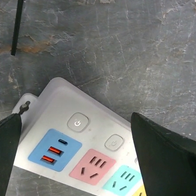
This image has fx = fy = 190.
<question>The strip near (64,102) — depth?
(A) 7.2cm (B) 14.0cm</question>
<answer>B</answer>
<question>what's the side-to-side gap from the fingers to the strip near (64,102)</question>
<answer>left 0.8cm</answer>
